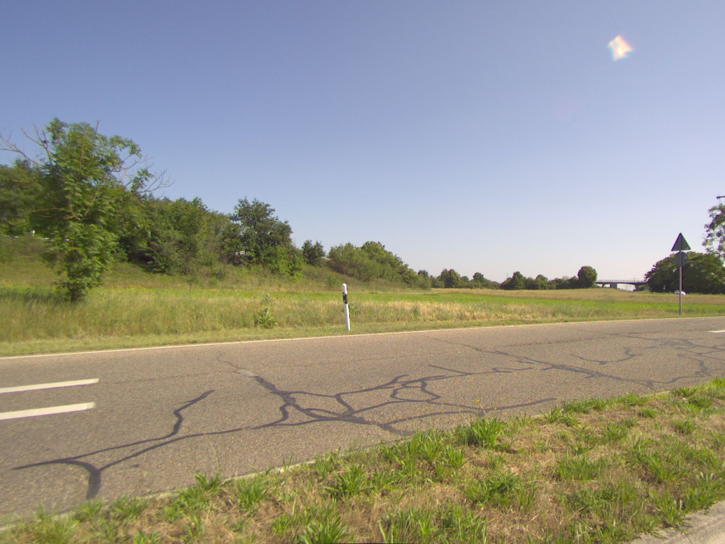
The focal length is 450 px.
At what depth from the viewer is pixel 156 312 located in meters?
11.8

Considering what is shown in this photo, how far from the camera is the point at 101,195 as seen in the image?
11923 mm

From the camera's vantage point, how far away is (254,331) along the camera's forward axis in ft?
36.0

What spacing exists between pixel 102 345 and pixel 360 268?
6418 cm

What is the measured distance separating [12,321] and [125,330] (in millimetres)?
2202

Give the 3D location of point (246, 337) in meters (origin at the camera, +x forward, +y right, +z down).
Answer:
(9.80, -2.53, 1.39)

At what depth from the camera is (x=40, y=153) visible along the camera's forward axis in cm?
1079

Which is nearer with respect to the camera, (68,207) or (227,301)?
(68,207)

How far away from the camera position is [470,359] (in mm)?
7737

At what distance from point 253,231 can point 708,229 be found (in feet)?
146

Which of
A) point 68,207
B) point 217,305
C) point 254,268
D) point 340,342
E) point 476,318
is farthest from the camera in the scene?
point 254,268

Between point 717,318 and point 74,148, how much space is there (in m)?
20.2

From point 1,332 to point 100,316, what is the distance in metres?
1.90

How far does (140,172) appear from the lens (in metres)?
12.2

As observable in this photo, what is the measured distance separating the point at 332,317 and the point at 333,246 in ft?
191

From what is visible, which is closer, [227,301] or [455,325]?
[455,325]

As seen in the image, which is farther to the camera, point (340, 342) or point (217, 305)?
point (217, 305)

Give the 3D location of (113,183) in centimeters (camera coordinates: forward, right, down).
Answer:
(1219, -667, -227)

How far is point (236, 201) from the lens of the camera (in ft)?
185

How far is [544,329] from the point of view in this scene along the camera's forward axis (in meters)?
11.6

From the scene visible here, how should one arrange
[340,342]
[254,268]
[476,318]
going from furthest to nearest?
1. [254,268]
2. [476,318]
3. [340,342]

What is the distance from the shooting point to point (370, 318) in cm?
1381

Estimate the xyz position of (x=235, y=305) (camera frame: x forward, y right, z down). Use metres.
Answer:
(13.29, -3.73, 0.97)
